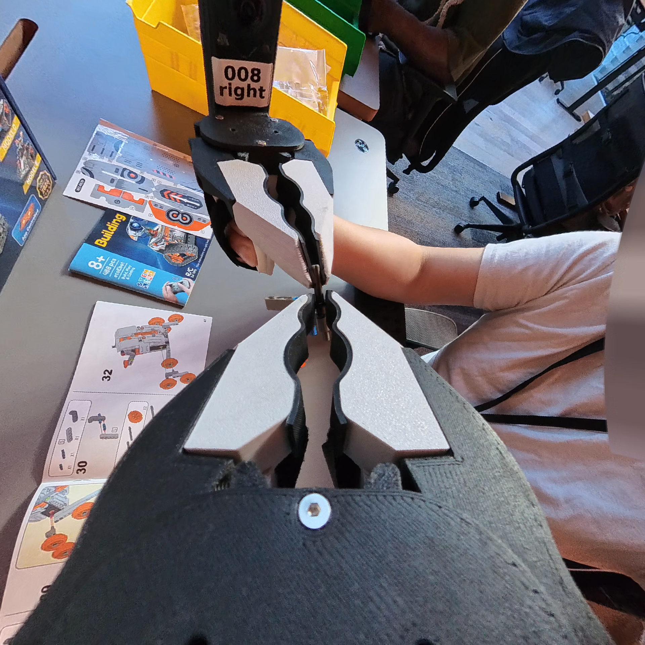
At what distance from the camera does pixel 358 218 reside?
529 mm

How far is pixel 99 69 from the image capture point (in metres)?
0.39

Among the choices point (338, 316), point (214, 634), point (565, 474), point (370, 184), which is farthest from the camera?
point (370, 184)

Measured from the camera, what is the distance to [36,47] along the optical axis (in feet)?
1.18

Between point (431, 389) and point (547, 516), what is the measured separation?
0.39m

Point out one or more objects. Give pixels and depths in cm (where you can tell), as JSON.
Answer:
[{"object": "open instruction booklet", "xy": [132, 349], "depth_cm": 31.2}, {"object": "sticker sheet", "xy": [132, 174], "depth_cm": 36.5}, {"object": "blue leaflet", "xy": [139, 258], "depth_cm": 33.9}, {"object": "green bin", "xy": [335, 31]}, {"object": "yellow bin", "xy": [174, 59], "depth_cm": 36.8}, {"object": "grey table", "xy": [70, 87], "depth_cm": 36.3}]

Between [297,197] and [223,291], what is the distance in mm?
242

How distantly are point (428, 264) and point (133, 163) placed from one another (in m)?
0.45

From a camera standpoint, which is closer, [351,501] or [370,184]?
[351,501]

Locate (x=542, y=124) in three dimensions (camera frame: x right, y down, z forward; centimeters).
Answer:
(260.4, -234.5, 320.4)

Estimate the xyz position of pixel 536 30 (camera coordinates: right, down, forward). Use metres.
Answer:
(0.669, -0.911, 0.844)

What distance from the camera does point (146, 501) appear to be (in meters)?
0.06

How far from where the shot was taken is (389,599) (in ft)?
0.13

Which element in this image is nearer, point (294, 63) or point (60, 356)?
point (60, 356)

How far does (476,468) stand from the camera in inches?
2.38

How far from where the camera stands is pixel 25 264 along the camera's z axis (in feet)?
0.96

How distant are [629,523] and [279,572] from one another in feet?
1.37

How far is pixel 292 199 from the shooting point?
175 millimetres
